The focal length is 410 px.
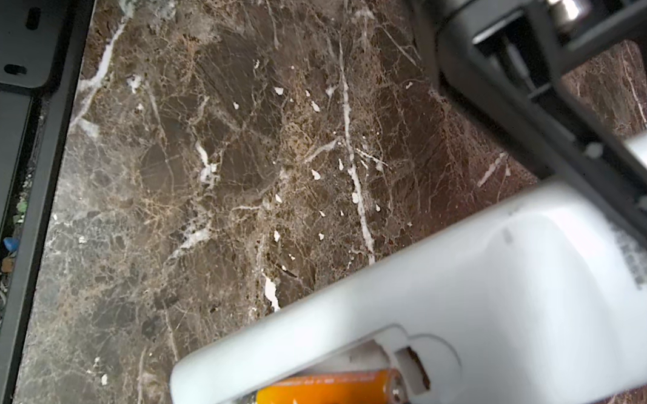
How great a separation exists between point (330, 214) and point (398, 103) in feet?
0.390

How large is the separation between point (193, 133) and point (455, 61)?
0.844 feet

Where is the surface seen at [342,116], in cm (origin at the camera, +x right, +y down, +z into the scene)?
(1.7, -6.7, 34.1)

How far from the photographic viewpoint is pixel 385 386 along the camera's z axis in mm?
97

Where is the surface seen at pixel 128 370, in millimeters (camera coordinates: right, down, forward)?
(-114, 94, 258)

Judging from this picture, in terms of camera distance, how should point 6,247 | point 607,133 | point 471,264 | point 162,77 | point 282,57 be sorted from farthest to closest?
point 282,57
point 162,77
point 6,247
point 471,264
point 607,133

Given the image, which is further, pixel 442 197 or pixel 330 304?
pixel 442 197

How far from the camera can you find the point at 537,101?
0.232 ft

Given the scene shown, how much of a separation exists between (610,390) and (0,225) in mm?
303

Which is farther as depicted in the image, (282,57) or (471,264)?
(282,57)

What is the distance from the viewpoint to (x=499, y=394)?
0.093 metres

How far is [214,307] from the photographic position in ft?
0.917

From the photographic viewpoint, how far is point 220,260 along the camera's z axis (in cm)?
28.7

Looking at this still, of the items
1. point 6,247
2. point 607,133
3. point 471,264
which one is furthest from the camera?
point 6,247

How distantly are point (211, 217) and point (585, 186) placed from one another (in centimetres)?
25.2

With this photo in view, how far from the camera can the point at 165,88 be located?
0.303 m

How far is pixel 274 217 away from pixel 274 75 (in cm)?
10.9

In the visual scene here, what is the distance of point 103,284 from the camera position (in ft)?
0.869

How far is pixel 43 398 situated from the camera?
24.4 cm

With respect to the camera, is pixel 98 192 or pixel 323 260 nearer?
pixel 98 192

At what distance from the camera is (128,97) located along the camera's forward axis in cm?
29.4

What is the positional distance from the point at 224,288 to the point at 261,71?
0.518 ft

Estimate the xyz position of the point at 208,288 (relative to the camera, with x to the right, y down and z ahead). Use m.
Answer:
(-0.074, 0.054, 0.281)
